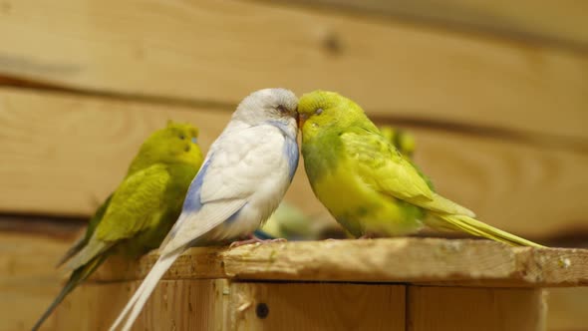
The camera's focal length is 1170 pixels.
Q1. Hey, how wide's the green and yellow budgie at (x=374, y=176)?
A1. about 2.2 inches

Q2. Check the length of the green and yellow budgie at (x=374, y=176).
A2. about 6.5 inches

